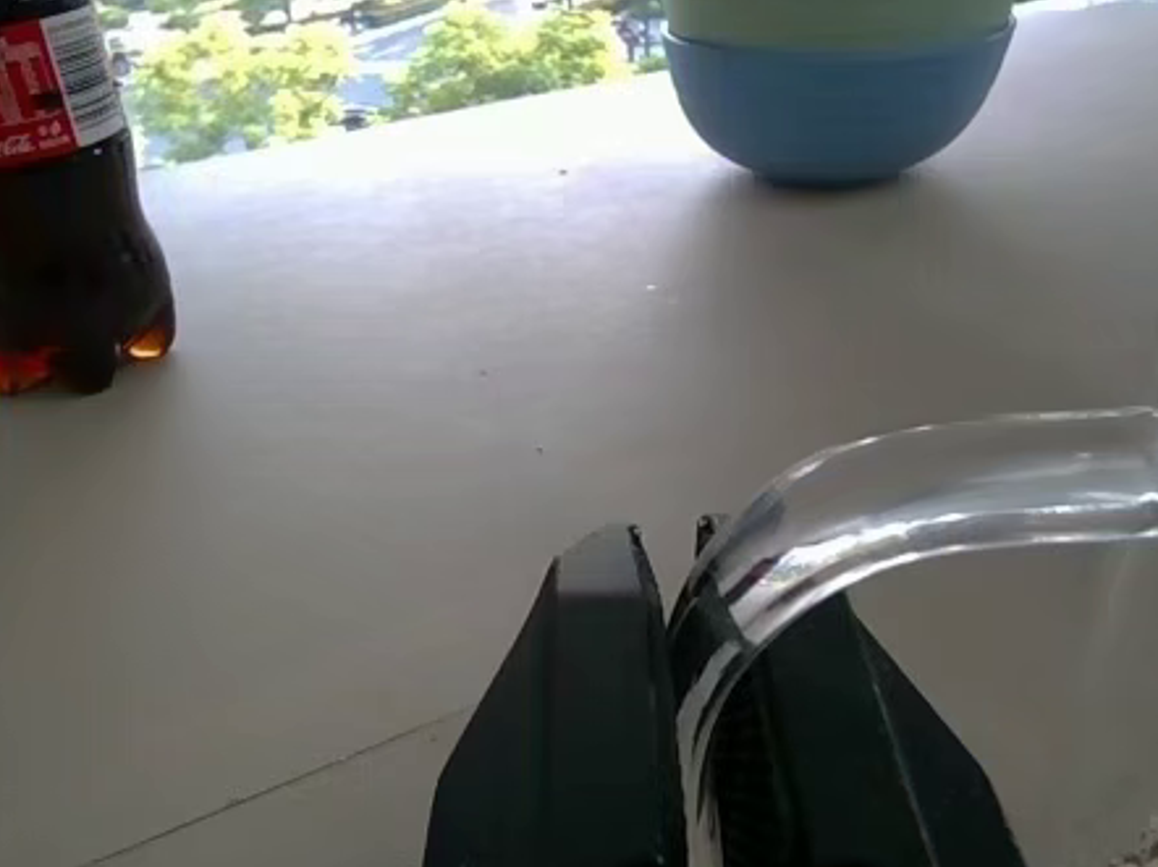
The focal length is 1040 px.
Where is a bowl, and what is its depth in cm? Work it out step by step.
Pixel: (810, 119)
Opposite edges: (684, 112), (983, 101)
Apparent size = √((983 - 684)² + (112 - 101)²) = 299 px
True size ≈ 11.2 cm
Distance from the camera = focal length · true size / apparent size = 1040 · 11.2 / 299 = 39.0 cm
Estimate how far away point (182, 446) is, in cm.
25.9
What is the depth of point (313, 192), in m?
0.435
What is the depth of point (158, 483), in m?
0.245
